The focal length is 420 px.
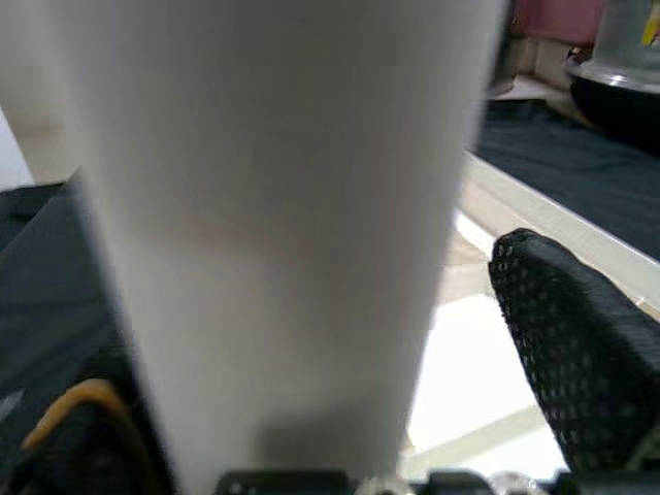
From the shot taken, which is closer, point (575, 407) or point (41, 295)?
point (575, 407)

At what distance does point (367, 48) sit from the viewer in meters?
0.046

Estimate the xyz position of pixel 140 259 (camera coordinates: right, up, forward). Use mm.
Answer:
(-28, -3, 61)

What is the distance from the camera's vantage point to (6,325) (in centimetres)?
28.1

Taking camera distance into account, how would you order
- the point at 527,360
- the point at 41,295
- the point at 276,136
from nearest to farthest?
the point at 276,136 → the point at 527,360 → the point at 41,295

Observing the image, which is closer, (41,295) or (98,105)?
(98,105)

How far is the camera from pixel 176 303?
0.062 meters

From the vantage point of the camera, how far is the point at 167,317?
0.064 meters

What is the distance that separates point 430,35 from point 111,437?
2.77 inches

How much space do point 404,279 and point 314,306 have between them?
1.4 cm

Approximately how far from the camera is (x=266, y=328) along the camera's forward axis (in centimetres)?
6.2

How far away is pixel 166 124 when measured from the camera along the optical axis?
0.164 feet

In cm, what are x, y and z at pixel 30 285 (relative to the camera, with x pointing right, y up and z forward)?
(-23.1, -3.3, 31.9)

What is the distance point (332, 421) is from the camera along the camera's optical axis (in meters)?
0.071

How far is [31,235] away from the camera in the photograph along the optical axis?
383 mm

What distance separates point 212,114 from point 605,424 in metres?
0.072

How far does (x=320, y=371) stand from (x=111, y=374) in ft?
0.110
